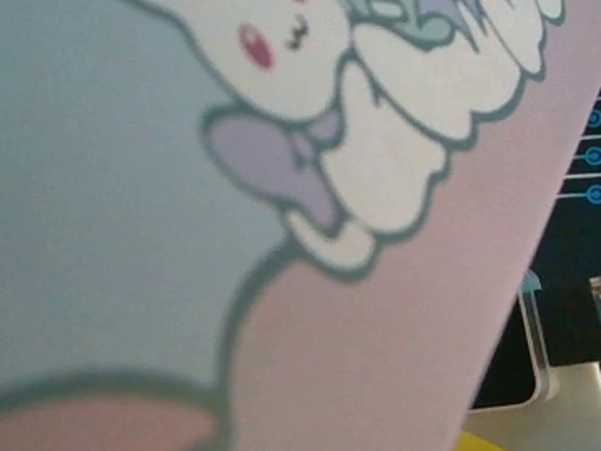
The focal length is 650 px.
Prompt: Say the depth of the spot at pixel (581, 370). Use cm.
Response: 18.2 centimeters.

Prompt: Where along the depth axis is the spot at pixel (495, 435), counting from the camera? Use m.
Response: 0.186 meters, roughly.

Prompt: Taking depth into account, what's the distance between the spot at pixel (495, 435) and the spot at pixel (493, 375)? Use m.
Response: My estimate is 0.018 meters.

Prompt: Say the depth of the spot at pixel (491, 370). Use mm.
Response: It's roughly 183 millimeters from the lens.

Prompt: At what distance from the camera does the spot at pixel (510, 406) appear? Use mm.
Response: Approximately 178 millimeters.

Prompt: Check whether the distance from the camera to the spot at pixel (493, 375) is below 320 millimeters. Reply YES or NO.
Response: YES

